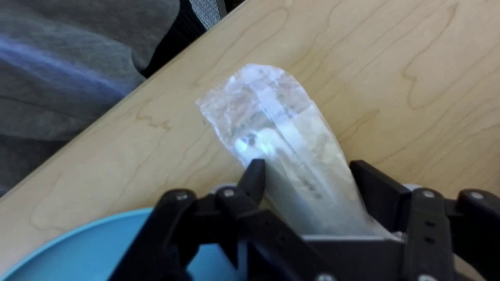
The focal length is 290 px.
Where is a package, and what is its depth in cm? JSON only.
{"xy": [293, 144], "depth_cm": 15.2}
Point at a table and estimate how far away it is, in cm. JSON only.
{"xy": [410, 77], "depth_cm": 17.5}
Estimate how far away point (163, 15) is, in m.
0.187
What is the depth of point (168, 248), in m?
0.091
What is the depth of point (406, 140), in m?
0.172
